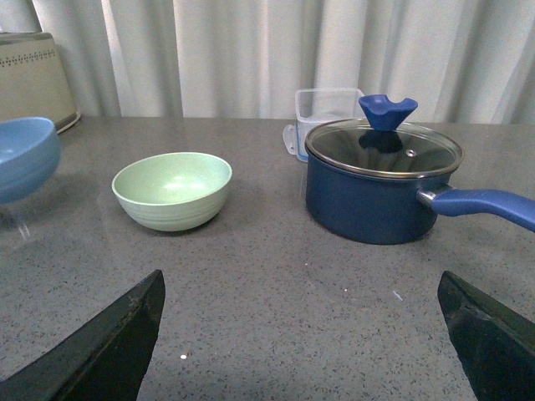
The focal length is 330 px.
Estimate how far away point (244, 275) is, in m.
0.324
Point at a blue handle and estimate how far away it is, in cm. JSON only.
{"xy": [515, 208], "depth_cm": 25.1}
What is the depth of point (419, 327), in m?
0.271
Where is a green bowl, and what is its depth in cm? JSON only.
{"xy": [170, 191], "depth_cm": 43.7}
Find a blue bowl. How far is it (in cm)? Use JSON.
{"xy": [30, 149], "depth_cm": 33.3}
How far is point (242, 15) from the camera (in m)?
0.688
